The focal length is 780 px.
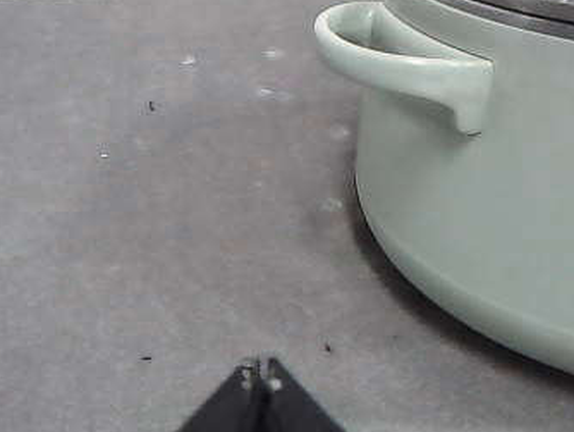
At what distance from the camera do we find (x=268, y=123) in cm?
48.2

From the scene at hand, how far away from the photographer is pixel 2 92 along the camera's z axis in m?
0.53

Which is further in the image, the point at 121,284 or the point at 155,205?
the point at 155,205

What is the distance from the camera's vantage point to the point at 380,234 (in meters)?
0.33

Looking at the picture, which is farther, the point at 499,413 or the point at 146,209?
the point at 146,209

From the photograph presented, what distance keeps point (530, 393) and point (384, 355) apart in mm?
55

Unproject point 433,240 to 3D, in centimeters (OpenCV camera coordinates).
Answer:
(5.4, 0.9, 28.6)

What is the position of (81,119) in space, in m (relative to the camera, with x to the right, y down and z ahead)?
(-0.130, -0.061, 0.490)

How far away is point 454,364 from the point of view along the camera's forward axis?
0.30 m

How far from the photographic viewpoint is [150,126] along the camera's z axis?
47.9 cm

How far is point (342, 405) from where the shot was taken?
0.28m

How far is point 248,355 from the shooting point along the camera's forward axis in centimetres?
30.7

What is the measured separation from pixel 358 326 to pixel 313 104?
220 millimetres

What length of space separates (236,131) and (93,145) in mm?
85

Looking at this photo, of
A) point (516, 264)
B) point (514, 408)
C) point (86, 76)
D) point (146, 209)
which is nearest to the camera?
point (516, 264)

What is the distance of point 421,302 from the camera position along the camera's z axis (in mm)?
334

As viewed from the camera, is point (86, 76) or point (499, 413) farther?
point (86, 76)

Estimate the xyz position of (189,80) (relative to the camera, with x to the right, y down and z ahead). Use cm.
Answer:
(-6.8, -9.5, 54.4)

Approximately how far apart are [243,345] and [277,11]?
42.6 centimetres

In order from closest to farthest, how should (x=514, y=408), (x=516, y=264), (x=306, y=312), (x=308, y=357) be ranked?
(x=516, y=264) < (x=514, y=408) < (x=308, y=357) < (x=306, y=312)

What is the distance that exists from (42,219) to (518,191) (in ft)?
0.79

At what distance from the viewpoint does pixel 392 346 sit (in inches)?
12.22

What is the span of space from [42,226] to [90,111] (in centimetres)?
13.6
